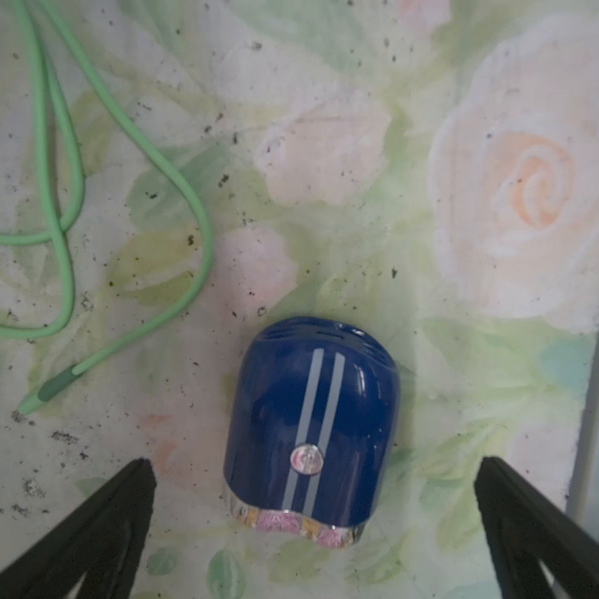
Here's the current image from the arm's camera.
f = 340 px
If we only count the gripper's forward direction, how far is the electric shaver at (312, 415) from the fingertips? 0.01 metres
